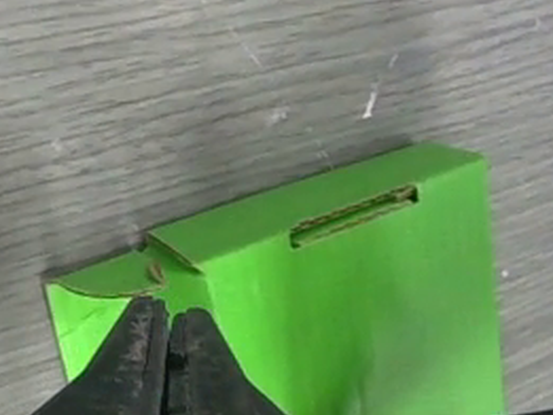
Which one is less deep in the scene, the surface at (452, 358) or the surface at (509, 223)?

It looks like the surface at (452, 358) is nearer.

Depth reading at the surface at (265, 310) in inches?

7.7 inches or so.

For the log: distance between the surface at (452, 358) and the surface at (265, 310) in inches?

Around 2.3 inches.

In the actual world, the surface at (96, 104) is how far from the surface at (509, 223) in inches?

Just about 5.2 inches.

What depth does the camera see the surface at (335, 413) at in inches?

About 8.3 inches from the camera.

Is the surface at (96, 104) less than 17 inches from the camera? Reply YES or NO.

YES.

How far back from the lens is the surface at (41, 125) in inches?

The depth is 7.4 inches.

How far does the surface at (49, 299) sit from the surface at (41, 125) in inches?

I'd say 1.5 inches.

